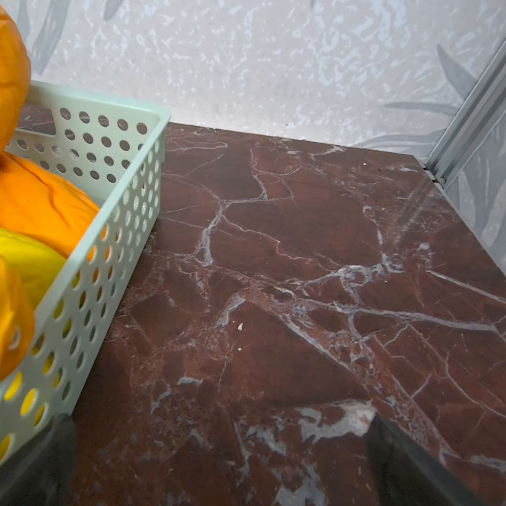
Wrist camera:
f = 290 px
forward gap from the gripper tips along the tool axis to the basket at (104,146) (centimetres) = 18.5
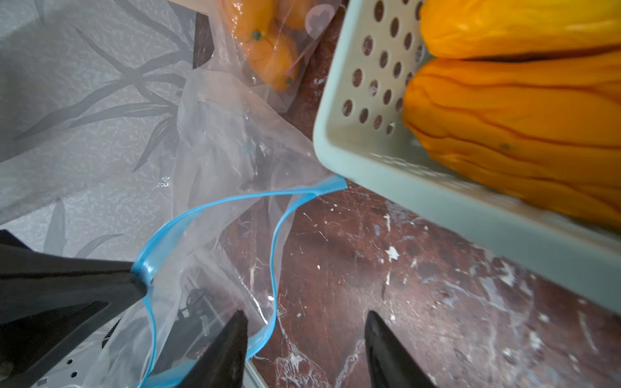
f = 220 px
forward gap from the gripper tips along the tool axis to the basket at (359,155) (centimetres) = 3.4
